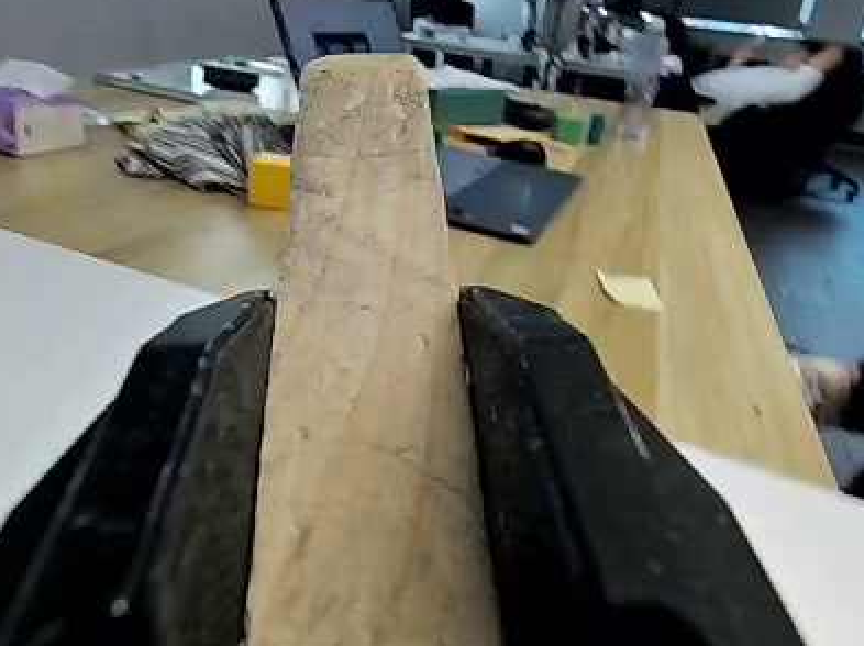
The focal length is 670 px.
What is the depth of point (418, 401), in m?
0.089
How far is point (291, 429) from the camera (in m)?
0.087
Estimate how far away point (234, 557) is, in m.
0.070
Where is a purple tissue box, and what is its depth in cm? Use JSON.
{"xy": [14, 121], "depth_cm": 74.0}
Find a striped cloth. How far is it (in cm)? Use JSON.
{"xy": [203, 150], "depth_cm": 79.4}
